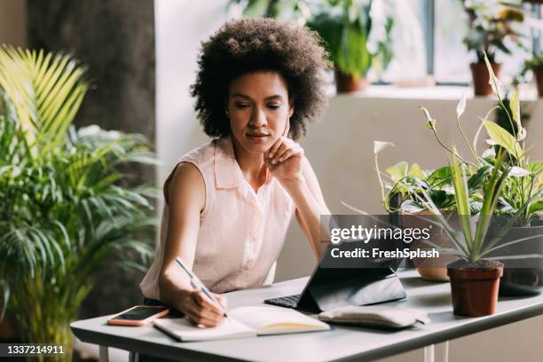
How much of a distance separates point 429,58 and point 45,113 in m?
1.89

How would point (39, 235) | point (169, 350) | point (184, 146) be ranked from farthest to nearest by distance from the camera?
1. point (184, 146)
2. point (39, 235)
3. point (169, 350)

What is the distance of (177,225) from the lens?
8.39 ft

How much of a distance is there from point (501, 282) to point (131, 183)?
2.66 metres

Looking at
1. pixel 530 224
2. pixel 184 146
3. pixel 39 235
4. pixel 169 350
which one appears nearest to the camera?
pixel 169 350

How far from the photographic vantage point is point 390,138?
168 inches

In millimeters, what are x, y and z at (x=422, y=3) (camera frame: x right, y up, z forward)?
(755, 884, 4773)

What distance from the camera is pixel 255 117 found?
2736 millimetres

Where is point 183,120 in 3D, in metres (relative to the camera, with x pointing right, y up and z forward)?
(-0.44, 0.31, 4.81)

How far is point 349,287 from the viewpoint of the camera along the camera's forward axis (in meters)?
2.39

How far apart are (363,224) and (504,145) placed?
48 centimetres

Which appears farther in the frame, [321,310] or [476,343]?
[476,343]

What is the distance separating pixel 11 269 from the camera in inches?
158

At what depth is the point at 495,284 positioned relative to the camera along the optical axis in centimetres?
231

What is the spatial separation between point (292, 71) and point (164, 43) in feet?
6.32

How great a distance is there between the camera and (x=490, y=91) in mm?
4098

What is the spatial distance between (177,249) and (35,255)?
5.37 feet

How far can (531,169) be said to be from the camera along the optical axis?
106 inches

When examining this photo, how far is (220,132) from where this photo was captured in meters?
3.03

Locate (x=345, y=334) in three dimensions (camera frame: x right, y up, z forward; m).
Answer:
(0.17, -0.34, 2.14)

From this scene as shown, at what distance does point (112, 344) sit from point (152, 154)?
97.2 inches

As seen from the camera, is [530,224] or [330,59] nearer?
[530,224]

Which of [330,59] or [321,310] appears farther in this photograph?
[330,59]
